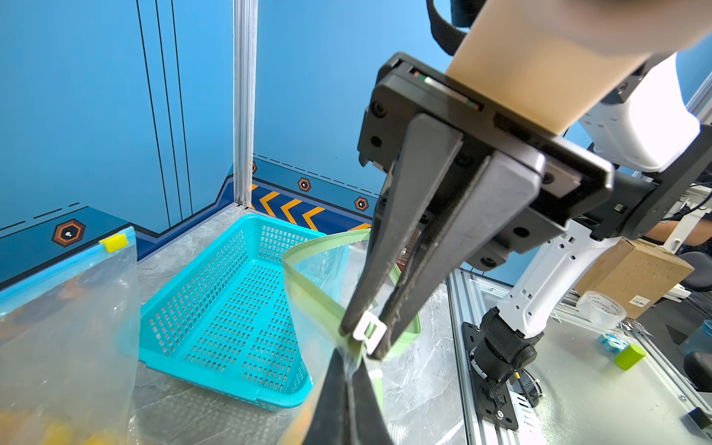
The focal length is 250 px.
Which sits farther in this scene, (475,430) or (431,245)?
(475,430)

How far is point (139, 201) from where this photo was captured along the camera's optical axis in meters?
0.54

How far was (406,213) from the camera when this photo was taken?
3.58 inches

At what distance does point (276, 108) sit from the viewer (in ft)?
2.41

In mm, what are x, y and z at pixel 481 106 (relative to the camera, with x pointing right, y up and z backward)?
(55, 43, -102)

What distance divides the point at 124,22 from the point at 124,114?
0.14 m

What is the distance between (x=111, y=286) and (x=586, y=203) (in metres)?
0.30

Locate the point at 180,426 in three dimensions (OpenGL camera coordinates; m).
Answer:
(-0.228, -0.266, -0.339)

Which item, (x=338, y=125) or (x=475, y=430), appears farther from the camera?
(x=338, y=125)

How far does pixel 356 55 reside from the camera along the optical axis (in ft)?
2.06

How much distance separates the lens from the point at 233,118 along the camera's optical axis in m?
0.74

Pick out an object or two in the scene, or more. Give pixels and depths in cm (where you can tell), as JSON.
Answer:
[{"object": "slider", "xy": [369, 332], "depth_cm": 8.5}, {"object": "green zipper strip", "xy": [308, 285]}]

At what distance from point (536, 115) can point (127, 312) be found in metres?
0.30

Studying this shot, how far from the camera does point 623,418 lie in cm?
51.3

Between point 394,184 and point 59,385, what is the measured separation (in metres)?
0.26

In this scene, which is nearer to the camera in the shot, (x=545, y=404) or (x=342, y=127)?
(x=545, y=404)

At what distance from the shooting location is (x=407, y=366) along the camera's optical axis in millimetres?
488

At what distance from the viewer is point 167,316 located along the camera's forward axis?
0.39 m
